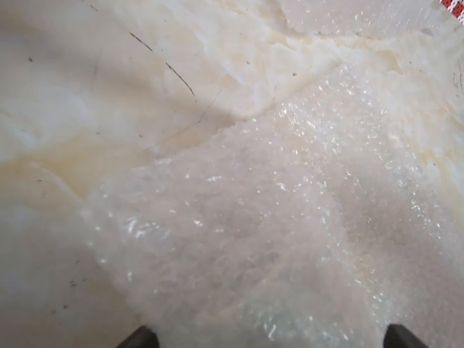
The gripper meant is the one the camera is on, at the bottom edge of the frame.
The planar move that aligns the end effector with the bubble wrap sheet at (379, 11) is 12.7cm right and 14.2cm up.
Along the tool axis, the bubble wrap sheet at (379, 11) sits beyond the tool tip by 28.3cm.
